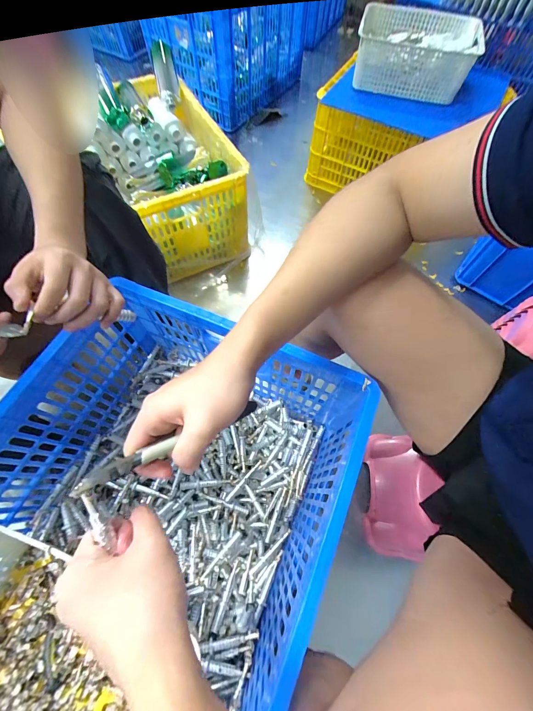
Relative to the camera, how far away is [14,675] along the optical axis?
38.6 cm

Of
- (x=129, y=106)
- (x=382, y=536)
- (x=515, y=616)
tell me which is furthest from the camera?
(x=129, y=106)

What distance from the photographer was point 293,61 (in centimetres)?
121.0

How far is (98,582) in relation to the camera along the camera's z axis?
0.199 metres

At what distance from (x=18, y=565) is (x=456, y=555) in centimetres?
64.6

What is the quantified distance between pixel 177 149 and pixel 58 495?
1.007m

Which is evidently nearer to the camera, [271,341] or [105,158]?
[271,341]

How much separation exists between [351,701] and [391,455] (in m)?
0.479

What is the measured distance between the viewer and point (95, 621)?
0.191 metres

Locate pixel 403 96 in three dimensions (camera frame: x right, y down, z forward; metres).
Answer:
(0.318, -0.600, 0.669)

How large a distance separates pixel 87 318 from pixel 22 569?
1.504 ft

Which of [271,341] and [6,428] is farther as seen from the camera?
[6,428]

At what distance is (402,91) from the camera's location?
25.58 inches

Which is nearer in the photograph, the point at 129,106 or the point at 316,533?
the point at 316,533

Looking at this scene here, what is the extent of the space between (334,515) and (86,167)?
0.600 m

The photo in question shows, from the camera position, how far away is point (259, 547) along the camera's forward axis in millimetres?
582

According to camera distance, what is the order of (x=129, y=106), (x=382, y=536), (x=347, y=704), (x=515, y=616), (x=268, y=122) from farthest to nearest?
(x=268, y=122)
(x=129, y=106)
(x=382, y=536)
(x=515, y=616)
(x=347, y=704)

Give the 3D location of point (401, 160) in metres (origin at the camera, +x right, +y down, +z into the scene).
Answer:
(0.134, -0.193, 0.286)

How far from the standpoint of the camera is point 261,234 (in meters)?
0.987

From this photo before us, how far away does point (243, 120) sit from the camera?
1180 millimetres

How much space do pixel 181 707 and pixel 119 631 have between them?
0.186 ft

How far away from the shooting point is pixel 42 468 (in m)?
0.485

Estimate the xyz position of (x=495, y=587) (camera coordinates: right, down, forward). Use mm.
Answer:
(245, 249, 310)
